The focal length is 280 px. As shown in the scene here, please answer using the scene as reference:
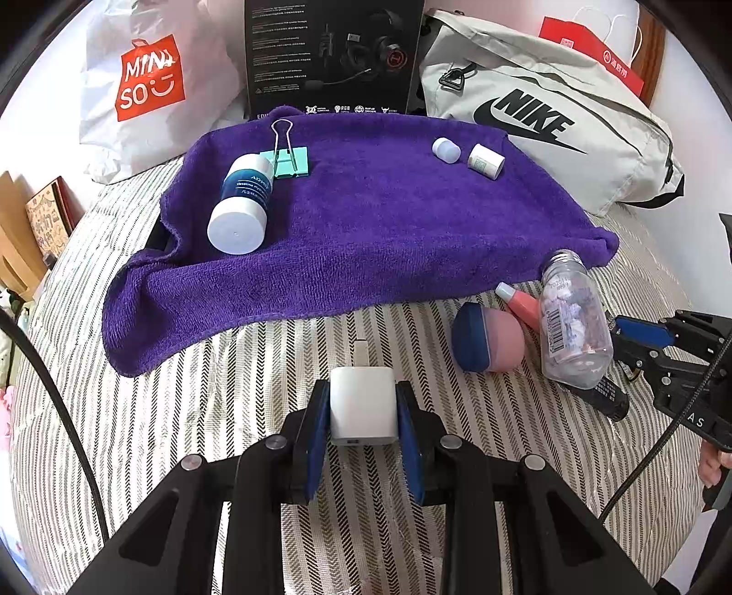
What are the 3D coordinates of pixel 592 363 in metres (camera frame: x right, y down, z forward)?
(0.117, 0.023, 0.106)

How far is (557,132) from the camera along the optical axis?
21.3cm

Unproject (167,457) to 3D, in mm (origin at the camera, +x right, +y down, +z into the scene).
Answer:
(-95, 68, 100)

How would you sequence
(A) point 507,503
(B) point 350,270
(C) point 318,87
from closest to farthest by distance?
(A) point 507,503 → (B) point 350,270 → (C) point 318,87

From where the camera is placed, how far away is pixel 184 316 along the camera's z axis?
126 millimetres

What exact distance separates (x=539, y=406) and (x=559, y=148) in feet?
0.97

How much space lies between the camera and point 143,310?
110 millimetres

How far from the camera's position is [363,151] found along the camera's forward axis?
0.24 m

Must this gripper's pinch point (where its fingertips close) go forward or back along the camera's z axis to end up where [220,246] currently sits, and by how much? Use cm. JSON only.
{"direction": "forward", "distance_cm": 2.2}

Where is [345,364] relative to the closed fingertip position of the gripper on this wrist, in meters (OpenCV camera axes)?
(-0.008, -0.012, 0.006)

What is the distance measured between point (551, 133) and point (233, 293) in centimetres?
36.0

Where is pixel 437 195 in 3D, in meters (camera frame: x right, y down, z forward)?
(0.062, -0.101, 0.211)

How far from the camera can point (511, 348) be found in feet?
0.41

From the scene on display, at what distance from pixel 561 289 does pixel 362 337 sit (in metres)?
0.12

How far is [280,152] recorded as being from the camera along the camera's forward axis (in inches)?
7.92

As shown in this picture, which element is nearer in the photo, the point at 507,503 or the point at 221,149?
the point at 507,503

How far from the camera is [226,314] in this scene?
133mm

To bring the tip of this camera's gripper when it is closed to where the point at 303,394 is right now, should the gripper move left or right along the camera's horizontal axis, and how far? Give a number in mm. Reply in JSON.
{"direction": "left", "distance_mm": 27}

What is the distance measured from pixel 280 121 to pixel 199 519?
0.30m

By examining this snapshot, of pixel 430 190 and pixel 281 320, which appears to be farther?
pixel 430 190

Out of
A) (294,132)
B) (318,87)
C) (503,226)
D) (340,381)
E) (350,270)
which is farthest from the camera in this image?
(318,87)

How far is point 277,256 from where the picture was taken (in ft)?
0.39

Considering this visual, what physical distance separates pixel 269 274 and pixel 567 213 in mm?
250

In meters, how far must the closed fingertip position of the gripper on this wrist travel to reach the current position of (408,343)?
0.04

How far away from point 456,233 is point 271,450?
6.98 inches

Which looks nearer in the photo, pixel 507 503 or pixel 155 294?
pixel 507 503

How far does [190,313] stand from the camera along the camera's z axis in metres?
0.13
